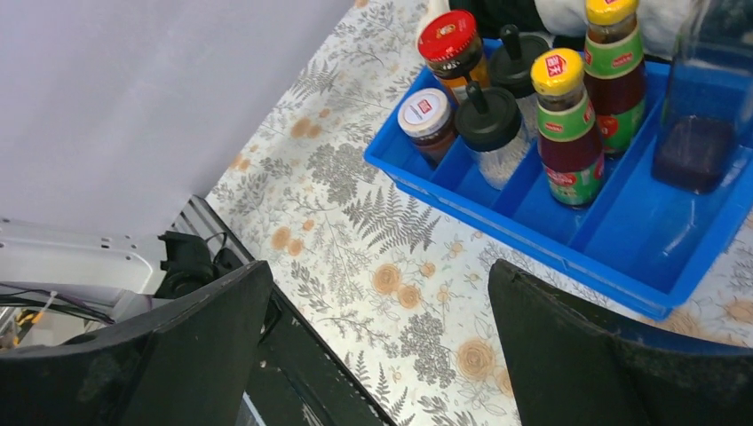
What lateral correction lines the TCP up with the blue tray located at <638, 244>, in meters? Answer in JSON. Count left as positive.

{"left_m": -0.247}

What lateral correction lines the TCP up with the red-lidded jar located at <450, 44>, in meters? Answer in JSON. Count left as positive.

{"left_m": -0.074}

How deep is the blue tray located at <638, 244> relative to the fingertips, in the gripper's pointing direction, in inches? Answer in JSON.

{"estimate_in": 5.1}

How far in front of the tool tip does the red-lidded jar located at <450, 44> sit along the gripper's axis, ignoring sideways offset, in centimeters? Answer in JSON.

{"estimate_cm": 31.1}

